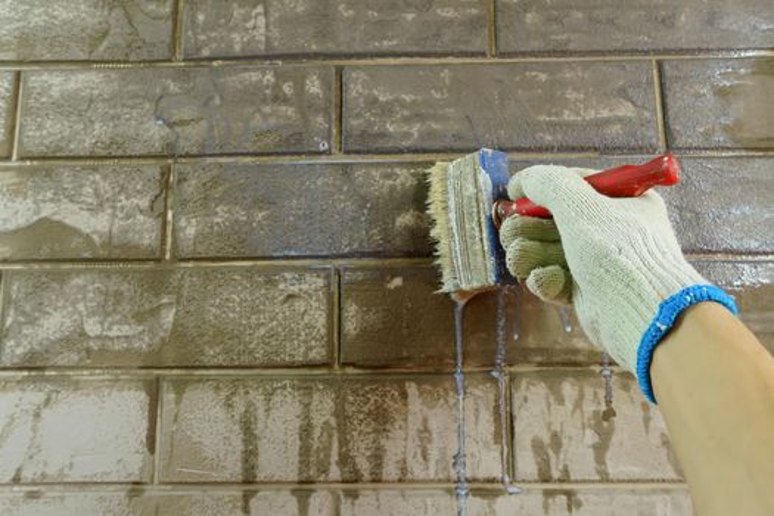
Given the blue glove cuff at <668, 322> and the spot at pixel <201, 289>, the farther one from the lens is the spot at pixel <201, 289>.
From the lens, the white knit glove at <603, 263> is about 57.3 cm away.
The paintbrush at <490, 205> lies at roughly 70.2 cm from the camera.
